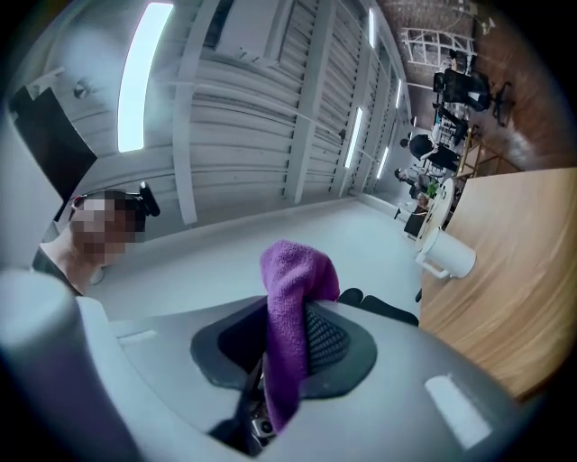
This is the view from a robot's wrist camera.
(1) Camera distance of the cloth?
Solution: 6.8 cm.
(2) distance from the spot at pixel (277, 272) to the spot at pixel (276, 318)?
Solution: 2.6 cm.
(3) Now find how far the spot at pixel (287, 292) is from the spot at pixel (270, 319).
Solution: 1.9 cm.
